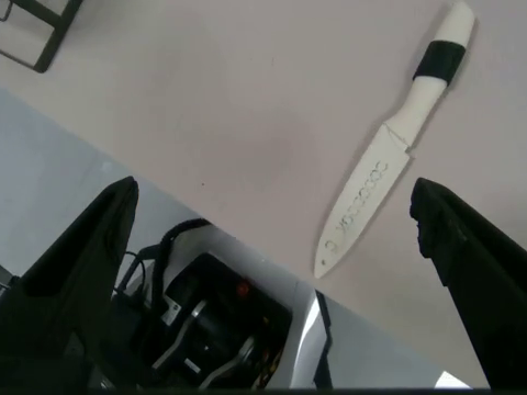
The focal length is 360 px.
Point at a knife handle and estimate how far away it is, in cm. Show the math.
Location: (437, 67)
Opposite edges: (420, 65), (449, 82)
Size in the image = √((449 − 420)² + (82 − 65)²) = 34 px
Actual size ≈ 2.2 cm
Distance from the camera = focal length × actual size ÷ size in the image = 360 × 2.2 ÷ 34 = 23.3 cm
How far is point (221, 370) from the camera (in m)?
0.835
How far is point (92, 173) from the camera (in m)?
1.268
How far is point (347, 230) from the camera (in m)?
0.248
